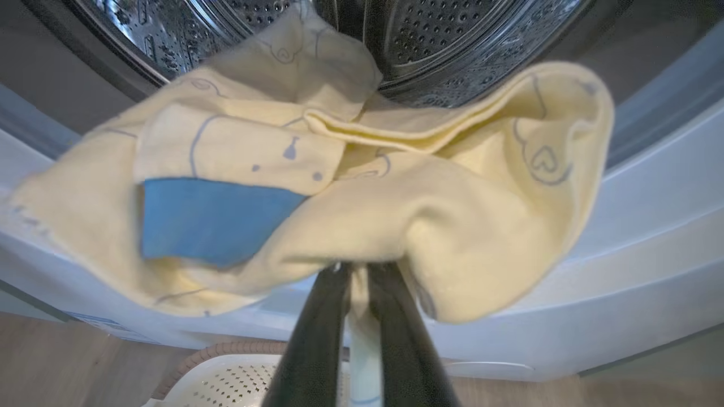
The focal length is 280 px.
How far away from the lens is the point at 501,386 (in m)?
0.376

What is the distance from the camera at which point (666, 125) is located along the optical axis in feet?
0.295

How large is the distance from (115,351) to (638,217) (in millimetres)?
587

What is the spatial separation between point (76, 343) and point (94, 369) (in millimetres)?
58

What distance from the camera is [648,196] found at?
112 millimetres

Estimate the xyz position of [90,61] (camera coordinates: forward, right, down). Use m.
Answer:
(0.143, -0.150, -0.076)

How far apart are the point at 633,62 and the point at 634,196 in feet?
0.200

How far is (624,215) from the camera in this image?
0.396 ft

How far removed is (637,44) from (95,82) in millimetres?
238

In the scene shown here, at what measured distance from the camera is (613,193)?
4.52 inches

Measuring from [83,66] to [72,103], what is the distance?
30mm

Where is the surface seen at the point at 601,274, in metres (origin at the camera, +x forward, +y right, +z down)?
(0.142, 0.127, 0.041)

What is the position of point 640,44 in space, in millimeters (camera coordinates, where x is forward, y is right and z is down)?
(82, 88, -49)

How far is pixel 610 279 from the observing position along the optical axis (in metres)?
0.141

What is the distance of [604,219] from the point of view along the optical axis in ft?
0.410

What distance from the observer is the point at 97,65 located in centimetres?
14.6

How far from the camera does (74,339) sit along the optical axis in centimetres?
38.5
